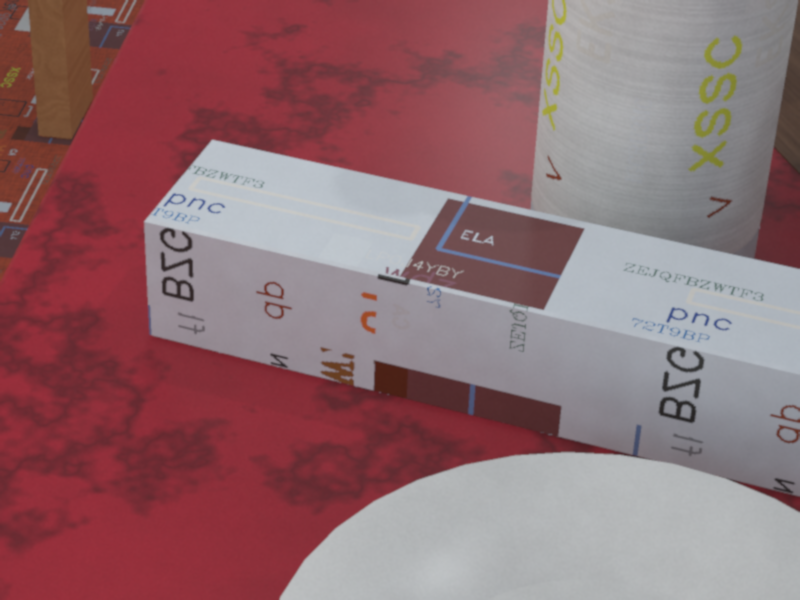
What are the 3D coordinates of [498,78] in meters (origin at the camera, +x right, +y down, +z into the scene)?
(0.033, -0.074, 0.673)

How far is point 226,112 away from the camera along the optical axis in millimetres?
649

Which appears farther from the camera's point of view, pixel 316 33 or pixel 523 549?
pixel 316 33

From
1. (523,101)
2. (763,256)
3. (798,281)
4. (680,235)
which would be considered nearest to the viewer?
(798,281)

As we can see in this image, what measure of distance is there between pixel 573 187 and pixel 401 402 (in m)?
0.079

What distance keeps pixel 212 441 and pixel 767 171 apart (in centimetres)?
17.4

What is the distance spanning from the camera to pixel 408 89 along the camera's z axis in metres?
0.665

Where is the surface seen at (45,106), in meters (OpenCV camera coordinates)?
(-0.385, -0.210, 2.188)

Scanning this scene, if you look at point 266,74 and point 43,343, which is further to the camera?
point 266,74

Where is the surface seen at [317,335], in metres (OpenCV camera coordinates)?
(-0.022, 0.009, 0.530)

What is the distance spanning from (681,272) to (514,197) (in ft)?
0.350

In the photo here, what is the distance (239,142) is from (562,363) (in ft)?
0.554

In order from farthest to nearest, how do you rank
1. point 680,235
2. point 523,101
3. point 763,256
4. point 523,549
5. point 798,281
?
1. point 523,101
2. point 763,256
3. point 680,235
4. point 798,281
5. point 523,549

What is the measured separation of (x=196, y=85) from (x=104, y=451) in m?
0.186

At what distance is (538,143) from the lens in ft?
1.873

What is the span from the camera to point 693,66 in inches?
20.56

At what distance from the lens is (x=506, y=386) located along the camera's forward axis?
0.518m

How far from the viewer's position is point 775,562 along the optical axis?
1.542ft

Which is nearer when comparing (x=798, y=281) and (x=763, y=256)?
(x=798, y=281)

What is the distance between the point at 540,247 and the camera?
1.719ft

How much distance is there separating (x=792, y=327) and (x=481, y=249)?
0.269ft

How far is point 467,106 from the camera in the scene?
0.657 meters

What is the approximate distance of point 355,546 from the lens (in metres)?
0.466
